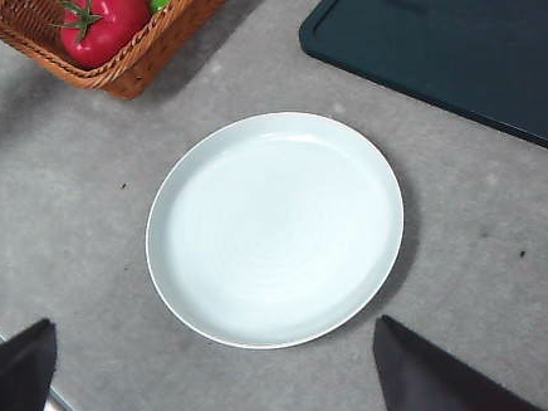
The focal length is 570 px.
width of the white plate at x=277, y=230 in scene: 7 inches.
the white plate at x=277, y=230 camera range: 16 inches.
